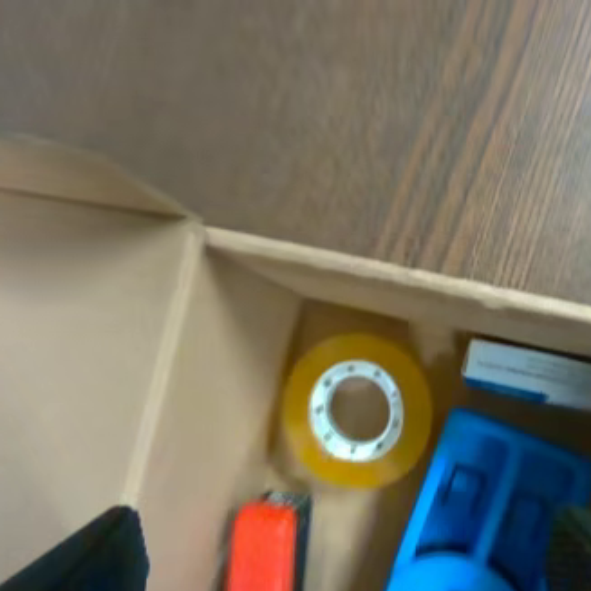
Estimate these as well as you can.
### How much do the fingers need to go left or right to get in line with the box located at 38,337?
Estimate: 85 millimeters to the left.

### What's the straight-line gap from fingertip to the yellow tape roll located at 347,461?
122 millimeters, roughly.

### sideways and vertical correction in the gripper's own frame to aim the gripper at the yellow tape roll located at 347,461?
It's 1 millimeter to the left and 67 millimeters down.

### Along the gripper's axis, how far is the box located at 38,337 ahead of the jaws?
I'd say 72 millimeters.

